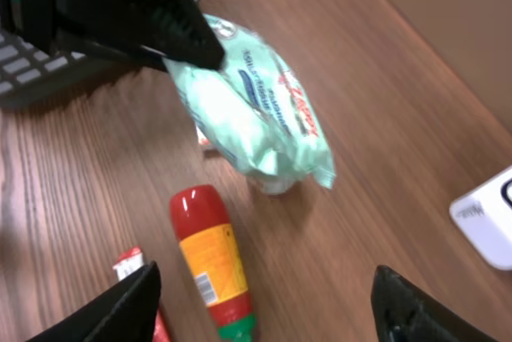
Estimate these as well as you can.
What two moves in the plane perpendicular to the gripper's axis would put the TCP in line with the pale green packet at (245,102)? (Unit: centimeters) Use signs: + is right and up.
-1.0, 3.4
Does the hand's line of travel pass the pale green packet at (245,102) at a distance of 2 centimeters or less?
nope
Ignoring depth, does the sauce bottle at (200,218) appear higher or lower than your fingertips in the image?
higher
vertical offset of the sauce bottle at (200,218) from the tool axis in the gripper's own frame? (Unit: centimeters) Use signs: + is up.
-11.5
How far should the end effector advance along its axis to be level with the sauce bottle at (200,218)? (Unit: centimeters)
20.1
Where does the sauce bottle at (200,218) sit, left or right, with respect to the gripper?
left
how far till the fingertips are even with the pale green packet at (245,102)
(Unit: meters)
0.083
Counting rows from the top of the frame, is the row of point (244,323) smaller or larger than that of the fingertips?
larger
